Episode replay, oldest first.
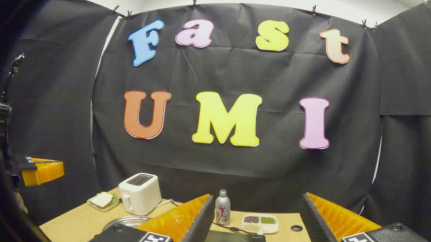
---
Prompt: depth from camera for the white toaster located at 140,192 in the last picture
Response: around 66.5 centimetres

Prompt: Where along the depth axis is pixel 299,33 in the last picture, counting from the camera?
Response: around 89.3 centimetres

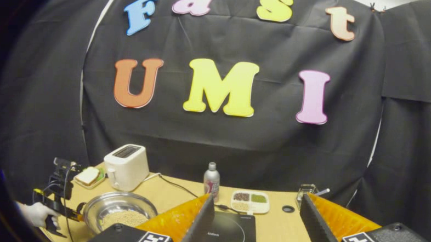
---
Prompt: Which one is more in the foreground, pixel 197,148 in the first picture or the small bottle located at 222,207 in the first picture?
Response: the small bottle located at 222,207 in the first picture

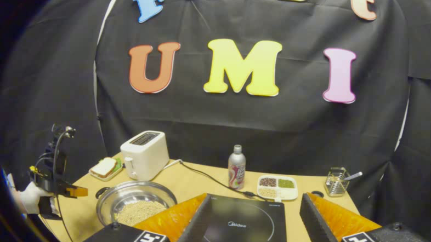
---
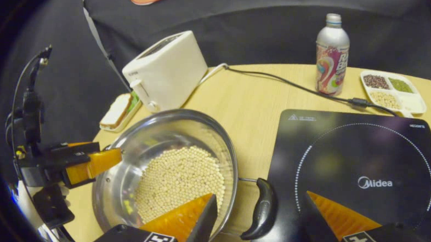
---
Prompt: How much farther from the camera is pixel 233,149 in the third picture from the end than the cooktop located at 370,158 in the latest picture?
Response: 73.0 centimetres

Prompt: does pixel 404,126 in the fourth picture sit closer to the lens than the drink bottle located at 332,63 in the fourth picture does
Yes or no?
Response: yes

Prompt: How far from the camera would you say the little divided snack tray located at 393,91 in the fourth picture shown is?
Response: around 24.9 centimetres

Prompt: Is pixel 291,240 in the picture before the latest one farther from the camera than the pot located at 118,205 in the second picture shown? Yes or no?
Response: no

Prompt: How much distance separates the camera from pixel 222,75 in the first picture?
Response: around 98.0 centimetres

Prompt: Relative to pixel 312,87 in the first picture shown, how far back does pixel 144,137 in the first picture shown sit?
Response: around 17.8 centimetres

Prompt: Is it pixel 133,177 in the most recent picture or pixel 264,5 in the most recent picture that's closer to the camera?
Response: pixel 133,177 in the most recent picture

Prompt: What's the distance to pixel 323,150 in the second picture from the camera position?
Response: around 77.7 centimetres

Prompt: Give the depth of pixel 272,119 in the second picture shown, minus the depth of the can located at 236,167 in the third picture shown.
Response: 21.9 centimetres

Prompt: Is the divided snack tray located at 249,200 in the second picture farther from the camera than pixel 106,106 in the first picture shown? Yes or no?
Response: no

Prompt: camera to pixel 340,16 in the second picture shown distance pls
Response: around 67.3 centimetres

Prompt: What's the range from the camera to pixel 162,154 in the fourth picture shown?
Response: around 31.4 centimetres

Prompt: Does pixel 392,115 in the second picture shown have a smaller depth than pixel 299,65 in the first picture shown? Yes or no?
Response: yes

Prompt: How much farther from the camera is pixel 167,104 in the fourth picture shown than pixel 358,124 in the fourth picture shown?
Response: around 22.2 centimetres

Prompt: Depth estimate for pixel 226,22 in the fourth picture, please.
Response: around 53.9 centimetres

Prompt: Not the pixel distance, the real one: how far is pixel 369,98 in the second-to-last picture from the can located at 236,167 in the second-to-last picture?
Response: around 72.2 centimetres

